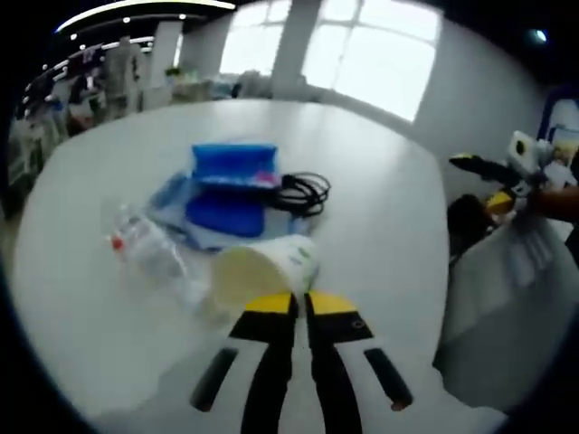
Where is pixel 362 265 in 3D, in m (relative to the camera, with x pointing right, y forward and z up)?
(0.085, 0.235, -0.069)

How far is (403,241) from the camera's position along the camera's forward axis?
29.1 centimetres

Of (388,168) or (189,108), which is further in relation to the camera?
(189,108)

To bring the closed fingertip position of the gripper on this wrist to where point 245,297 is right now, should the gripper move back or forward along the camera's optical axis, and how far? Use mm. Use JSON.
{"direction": "back", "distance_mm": 18}

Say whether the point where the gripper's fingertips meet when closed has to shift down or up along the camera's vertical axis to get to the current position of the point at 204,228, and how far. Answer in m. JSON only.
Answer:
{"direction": "up", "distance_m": 0.032}

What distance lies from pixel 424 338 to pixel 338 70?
2855 millimetres

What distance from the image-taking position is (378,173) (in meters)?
0.50

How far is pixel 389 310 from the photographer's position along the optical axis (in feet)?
0.61

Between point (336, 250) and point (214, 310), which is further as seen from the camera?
point (336, 250)

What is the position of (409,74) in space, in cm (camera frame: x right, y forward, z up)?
(135.8, 156.8, 167.2)

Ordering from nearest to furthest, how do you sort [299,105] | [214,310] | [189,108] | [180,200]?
[214,310] < [180,200] < [189,108] < [299,105]

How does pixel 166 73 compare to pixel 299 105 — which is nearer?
pixel 299 105

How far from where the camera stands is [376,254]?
255 millimetres

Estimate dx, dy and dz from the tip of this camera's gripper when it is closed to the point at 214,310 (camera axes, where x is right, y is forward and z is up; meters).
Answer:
(-0.073, 0.024, -0.040)

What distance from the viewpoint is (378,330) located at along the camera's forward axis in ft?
0.54

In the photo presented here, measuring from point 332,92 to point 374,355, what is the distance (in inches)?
111.02

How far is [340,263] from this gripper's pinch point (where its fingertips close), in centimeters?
12.1

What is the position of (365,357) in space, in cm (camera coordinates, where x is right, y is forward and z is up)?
(2.5, 5.3, -5.4)

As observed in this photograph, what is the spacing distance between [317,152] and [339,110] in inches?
50.17

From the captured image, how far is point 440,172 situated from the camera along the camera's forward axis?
32.84 inches

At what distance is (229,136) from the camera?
0.47 metres

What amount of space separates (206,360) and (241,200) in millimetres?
201

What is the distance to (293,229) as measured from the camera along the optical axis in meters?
0.23

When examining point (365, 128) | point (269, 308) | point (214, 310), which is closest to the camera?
point (269, 308)

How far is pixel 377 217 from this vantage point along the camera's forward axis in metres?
0.33

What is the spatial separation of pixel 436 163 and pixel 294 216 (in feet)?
4.20

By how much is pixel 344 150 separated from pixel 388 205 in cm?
27.9
